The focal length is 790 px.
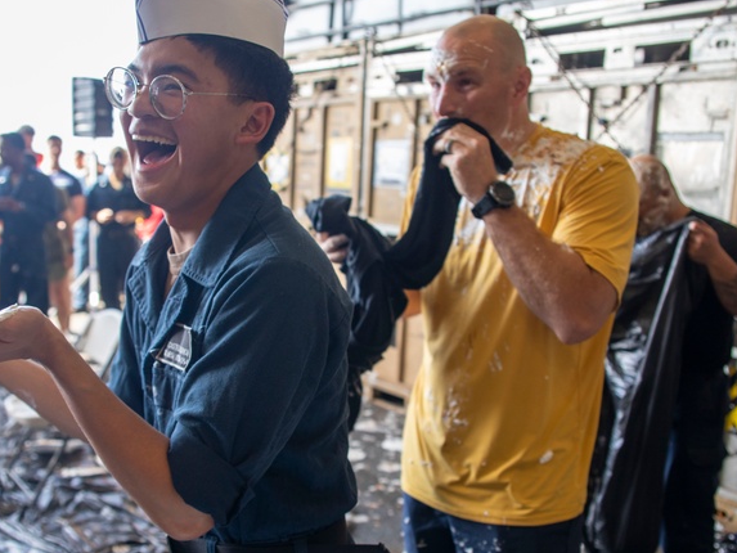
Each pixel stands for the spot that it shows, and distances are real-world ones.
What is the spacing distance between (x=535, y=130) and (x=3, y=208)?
6441 millimetres

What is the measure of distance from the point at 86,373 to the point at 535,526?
134 centimetres

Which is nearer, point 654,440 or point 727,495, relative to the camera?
point 654,440

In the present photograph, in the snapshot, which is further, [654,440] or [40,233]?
[40,233]

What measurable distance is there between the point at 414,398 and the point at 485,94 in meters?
0.92

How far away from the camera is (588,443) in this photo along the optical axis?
2.21 meters

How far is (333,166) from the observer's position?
7.58 m

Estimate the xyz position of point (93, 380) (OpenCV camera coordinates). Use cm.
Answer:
(-42, 16, 118)

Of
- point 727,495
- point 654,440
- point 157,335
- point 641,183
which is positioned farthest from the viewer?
point 727,495

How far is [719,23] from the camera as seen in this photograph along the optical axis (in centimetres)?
491

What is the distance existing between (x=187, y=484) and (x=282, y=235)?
1.60 ft

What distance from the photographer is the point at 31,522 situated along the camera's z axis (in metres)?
4.37

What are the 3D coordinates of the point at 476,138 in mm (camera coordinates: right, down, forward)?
(280, -360, 2131)

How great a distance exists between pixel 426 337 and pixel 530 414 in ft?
1.34

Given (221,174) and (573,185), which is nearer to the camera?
(221,174)

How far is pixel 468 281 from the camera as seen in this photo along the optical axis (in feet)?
7.46

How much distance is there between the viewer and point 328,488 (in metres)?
1.51

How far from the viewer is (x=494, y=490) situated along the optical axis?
2.10 m

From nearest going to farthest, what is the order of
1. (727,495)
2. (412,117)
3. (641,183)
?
(641,183) → (727,495) → (412,117)

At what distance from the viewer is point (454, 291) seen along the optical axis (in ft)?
7.55

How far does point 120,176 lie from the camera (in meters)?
9.33

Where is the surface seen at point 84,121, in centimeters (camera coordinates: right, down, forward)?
(-323, -176, 891)

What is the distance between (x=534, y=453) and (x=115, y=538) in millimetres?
3043
